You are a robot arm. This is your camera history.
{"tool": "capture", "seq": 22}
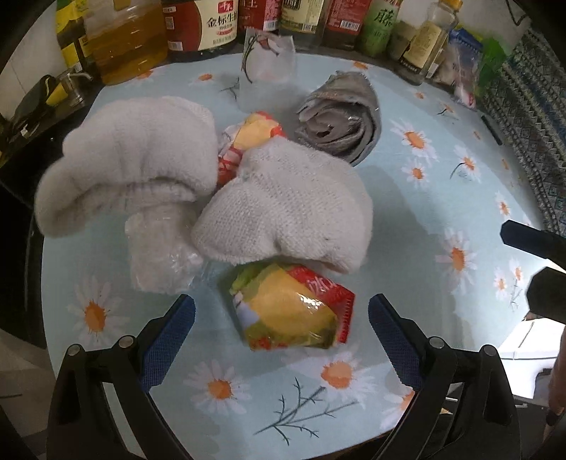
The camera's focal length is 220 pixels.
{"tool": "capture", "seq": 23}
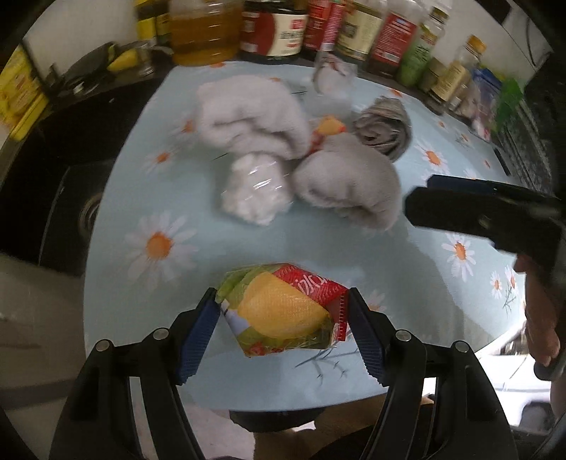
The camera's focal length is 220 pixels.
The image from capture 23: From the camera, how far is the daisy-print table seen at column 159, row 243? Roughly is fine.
Approximately 151 millimetres
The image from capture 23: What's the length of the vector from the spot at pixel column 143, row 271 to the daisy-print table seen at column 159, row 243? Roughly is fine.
Approximately 26 millimetres
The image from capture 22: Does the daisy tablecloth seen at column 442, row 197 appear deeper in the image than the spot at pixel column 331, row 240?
Yep
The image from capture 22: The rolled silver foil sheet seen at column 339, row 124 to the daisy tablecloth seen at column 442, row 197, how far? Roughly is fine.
Approximately 137 millimetres
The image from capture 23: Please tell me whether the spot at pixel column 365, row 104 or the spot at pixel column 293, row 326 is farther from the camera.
The spot at pixel column 365, row 104
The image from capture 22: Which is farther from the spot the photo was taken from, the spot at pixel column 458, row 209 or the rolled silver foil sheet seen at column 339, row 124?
The spot at pixel column 458, row 209
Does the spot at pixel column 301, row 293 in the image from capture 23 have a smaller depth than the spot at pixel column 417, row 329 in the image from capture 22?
Nope
